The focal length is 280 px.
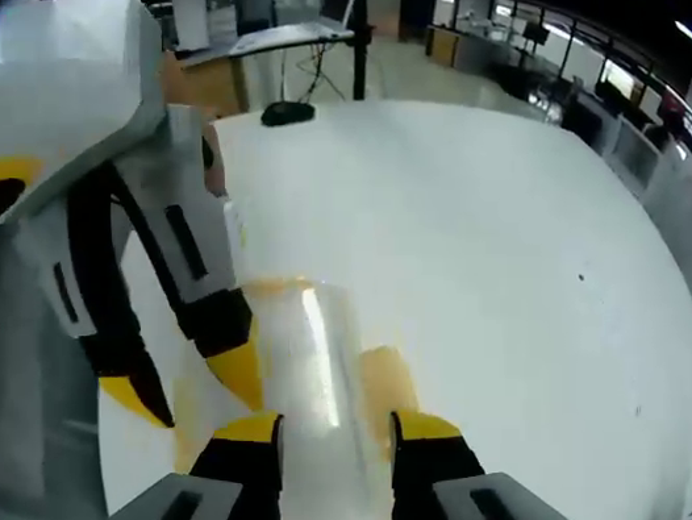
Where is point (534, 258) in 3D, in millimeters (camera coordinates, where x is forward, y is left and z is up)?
(293, -238, 6)

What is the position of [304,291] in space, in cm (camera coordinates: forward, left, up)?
(25.4, 3.8, -2.9)

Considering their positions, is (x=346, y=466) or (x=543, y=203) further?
(x=543, y=203)

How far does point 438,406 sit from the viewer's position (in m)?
0.195

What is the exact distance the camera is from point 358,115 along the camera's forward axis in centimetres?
48.7

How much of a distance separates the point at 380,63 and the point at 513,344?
4.092 metres

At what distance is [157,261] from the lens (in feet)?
0.259

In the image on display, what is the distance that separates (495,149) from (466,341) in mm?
407

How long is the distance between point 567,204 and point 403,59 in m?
4.358

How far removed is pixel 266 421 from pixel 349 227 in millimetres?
237

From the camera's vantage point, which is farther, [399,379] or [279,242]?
[279,242]

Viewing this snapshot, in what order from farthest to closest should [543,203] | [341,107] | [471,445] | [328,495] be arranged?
[341,107]
[543,203]
[471,445]
[328,495]

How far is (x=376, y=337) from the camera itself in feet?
0.754

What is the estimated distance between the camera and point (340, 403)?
0.196m

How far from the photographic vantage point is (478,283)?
0.874ft

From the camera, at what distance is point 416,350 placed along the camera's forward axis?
0.733ft

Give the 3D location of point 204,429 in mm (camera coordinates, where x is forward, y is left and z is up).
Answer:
(173, 114, -135)

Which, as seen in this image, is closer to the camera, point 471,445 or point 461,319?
point 471,445

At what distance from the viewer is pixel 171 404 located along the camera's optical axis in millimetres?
182

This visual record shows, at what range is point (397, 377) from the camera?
0.208 metres

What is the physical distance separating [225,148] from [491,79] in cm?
491.7

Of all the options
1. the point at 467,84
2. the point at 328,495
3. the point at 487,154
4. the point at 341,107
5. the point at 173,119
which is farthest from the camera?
the point at 467,84

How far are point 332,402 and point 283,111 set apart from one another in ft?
1.532
